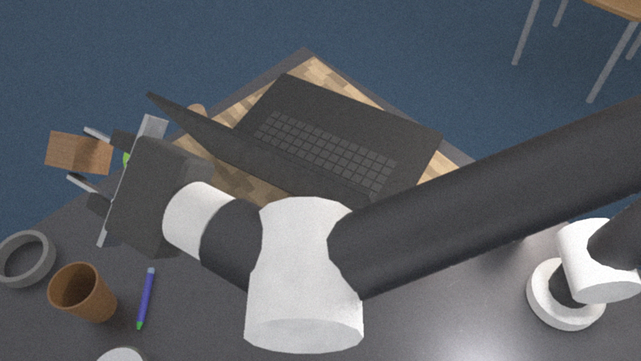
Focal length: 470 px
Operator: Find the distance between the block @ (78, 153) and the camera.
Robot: 0.397 m
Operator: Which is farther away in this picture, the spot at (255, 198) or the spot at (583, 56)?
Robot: the spot at (583, 56)
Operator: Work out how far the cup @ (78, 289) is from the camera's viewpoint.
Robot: 0.705 m
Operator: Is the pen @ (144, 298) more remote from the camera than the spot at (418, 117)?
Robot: no
